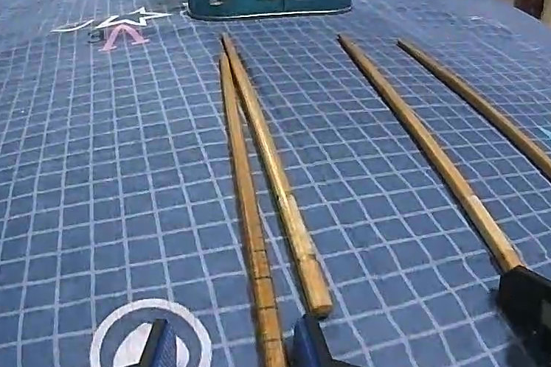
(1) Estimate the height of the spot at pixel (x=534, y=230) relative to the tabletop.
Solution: It's 0.0 cm up.
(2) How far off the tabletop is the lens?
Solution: It's 11.5 cm up.
